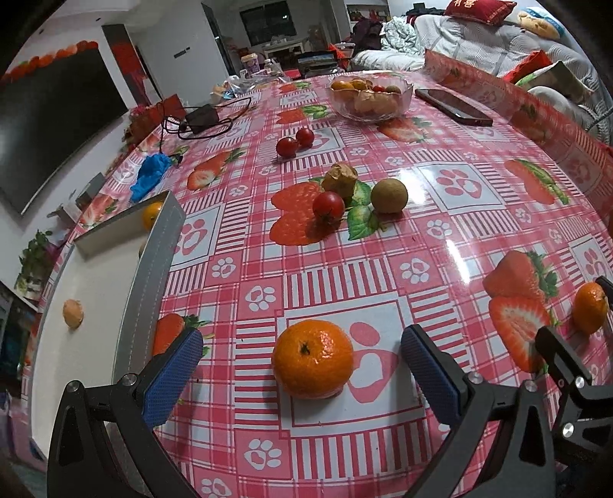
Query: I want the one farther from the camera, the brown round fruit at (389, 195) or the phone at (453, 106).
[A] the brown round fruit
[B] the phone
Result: B
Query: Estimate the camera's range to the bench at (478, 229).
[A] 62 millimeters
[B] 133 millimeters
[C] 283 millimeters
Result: B
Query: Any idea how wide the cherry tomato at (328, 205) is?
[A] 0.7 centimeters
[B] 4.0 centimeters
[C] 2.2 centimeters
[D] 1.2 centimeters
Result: C
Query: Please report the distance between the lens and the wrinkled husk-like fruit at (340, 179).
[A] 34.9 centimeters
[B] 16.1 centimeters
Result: B
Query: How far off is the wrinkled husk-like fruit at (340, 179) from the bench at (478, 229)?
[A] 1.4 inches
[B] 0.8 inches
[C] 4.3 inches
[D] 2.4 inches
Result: C
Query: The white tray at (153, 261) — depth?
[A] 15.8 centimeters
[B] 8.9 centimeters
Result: A
